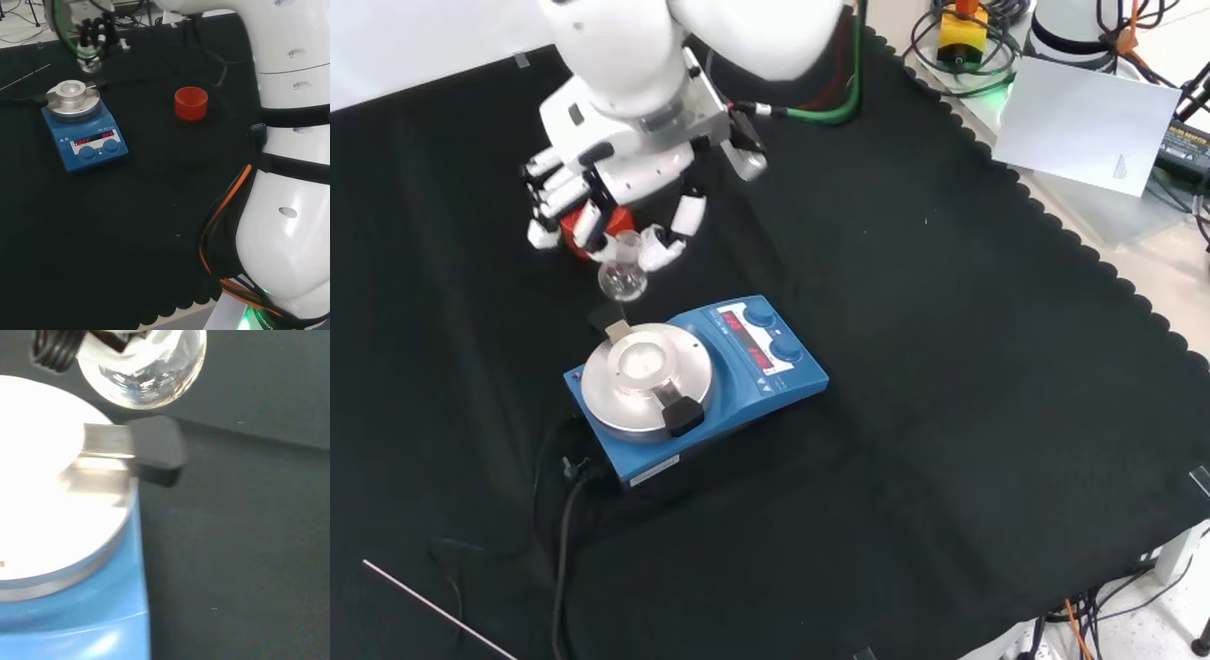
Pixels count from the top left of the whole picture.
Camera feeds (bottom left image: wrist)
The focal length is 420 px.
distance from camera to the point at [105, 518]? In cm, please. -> 22.8 centimeters.
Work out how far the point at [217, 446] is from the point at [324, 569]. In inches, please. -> Just about 5.9 inches.
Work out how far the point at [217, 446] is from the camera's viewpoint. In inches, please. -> The camera is 16.5 inches from the point at [217, 446].
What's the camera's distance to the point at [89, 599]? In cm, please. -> Roughly 23.1 centimeters.
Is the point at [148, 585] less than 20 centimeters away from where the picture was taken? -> no
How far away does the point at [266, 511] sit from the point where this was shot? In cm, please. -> 38.5 centimeters.
